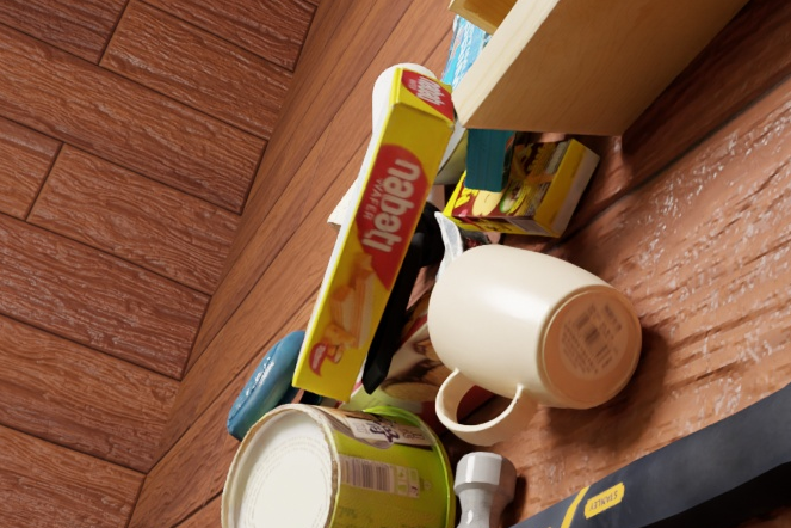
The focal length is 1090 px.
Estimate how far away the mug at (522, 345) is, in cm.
58.1
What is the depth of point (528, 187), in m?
0.758
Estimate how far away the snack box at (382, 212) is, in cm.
70.5
